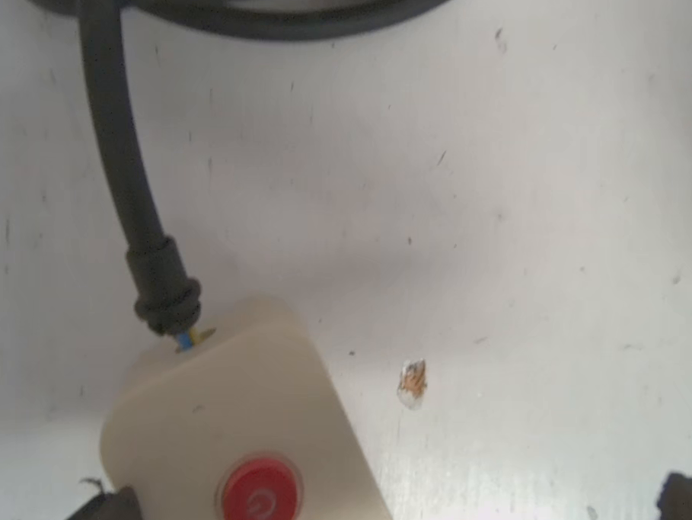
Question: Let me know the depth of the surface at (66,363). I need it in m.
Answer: 0.12

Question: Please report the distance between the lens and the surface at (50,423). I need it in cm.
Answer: 12

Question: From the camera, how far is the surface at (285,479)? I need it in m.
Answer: 0.11

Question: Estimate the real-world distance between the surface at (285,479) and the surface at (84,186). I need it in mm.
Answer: 77

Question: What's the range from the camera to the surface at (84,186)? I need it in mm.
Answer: 120

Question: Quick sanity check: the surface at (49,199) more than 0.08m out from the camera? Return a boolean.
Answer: true

